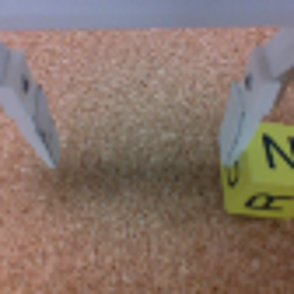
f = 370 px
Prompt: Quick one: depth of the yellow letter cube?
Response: Around 0.162 m.

